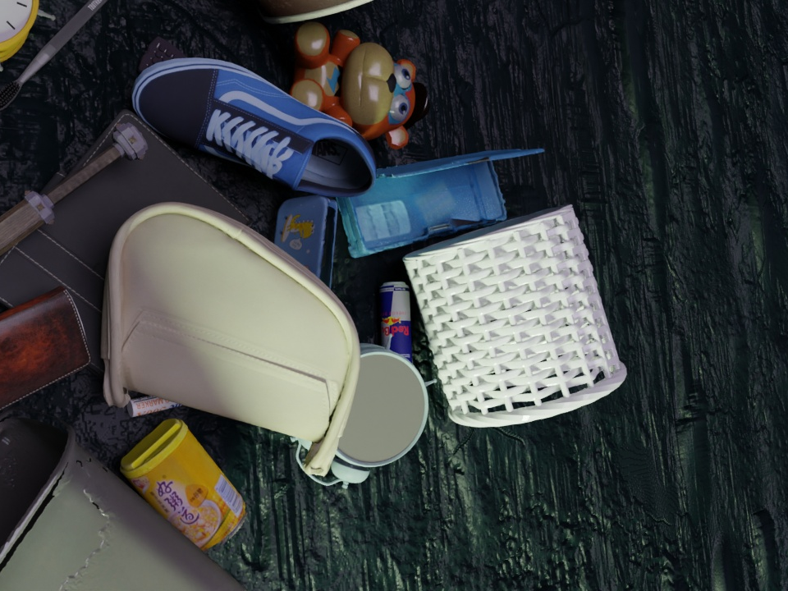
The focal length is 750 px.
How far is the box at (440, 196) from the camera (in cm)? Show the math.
Edge pixels: (338, 204), (543, 151)
True span ≈ 23.4 cm
Span in the image = √((543 − 338)² + (204 − 151)²) = 212 px
Distance = focal length × true span / span in the image = 750 × 23.4 / 212 = 82.8 cm
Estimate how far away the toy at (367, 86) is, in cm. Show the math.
Edge pixels: (294, 43), (427, 112)
True span ≈ 15.9 cm
Span in the image = √((427 − 294)² + (112 − 43)²) = 150 px
Distance = focal length × true span / span in the image = 750 × 15.9 / 150 = 79.5 cm
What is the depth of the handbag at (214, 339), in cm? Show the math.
Edge pixels: (105, 289), (358, 377)
True span ≈ 23.3 cm
Span in the image = √((358 − 105)² + (377 − 289)²) = 268 px
Distance = focal length × true span / span in the image = 750 × 23.3 / 268 = 65.2 cm
